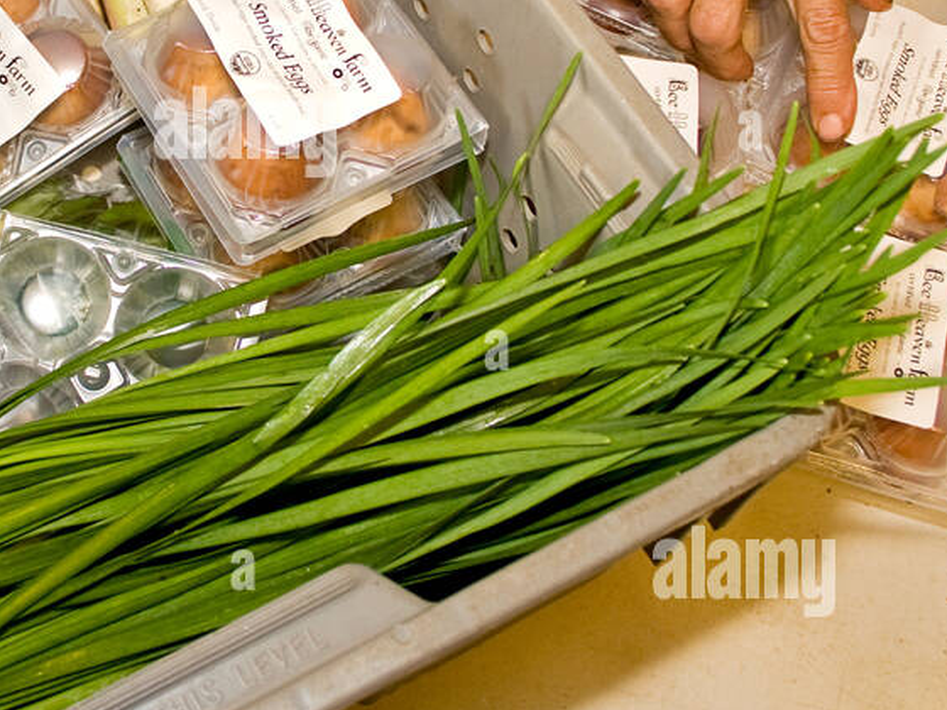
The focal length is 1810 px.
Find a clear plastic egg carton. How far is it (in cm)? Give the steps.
Position in the image: (305, 63)
Edges: (112, 60), (486, 134)
Apparent size = √((486 − 112)² + (134 − 60)²) = 381 px
Physical size ≈ 12.0 cm
Depth = focal length × physical size ÷ apparent size = 1810 × 12.0 ÷ 381 = 57.0 cm
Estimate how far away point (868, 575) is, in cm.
63.9
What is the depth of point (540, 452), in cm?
48.4
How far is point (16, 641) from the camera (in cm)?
50.1
